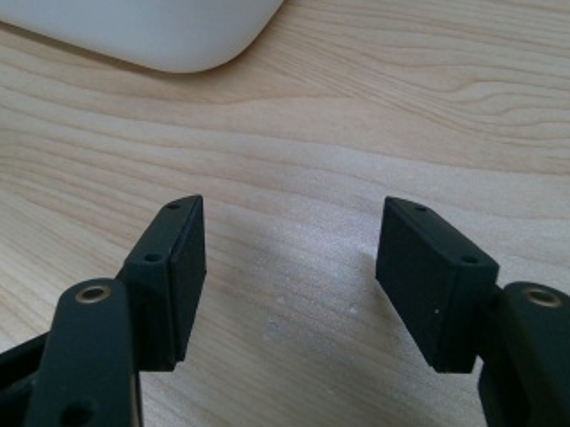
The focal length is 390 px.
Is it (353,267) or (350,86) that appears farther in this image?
(350,86)

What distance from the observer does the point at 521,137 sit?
0.14 metres

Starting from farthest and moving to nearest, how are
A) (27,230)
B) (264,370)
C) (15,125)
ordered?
(15,125) > (27,230) > (264,370)

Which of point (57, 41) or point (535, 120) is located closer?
point (535, 120)

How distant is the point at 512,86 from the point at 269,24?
3.80 inches

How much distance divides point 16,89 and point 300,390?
0.525 feet

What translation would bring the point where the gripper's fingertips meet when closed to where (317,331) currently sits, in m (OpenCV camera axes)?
(0.007, 0.024, -0.004)

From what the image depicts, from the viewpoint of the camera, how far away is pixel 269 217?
12.4cm

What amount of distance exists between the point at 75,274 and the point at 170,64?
8.0 centimetres

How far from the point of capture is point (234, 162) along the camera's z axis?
133 mm

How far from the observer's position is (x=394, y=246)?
0.305 feet

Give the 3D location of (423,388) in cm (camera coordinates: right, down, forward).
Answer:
(3.5, 4.5, 10.2)

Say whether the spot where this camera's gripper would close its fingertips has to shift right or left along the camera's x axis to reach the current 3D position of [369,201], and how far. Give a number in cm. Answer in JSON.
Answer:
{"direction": "right", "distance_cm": 2.5}

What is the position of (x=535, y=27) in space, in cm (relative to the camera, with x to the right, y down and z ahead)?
(9.8, -7.3, 15.7)

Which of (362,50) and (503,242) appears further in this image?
(362,50)

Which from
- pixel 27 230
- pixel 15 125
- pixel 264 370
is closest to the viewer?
pixel 264 370

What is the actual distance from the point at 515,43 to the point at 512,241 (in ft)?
0.28

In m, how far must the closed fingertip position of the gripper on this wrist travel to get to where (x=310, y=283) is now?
0.01

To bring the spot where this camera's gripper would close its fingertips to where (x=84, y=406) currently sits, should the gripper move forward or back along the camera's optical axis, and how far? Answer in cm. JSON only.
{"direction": "back", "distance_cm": 6.6}

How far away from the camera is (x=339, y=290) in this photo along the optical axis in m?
0.11

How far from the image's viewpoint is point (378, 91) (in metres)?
0.14

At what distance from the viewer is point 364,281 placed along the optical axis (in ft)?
0.38

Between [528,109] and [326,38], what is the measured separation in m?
0.08

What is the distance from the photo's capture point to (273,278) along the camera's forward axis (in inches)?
4.54

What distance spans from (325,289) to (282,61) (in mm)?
93

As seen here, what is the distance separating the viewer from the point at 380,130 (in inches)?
5.40

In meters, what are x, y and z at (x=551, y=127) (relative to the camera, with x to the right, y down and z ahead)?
(0.090, -0.029, 0.136)
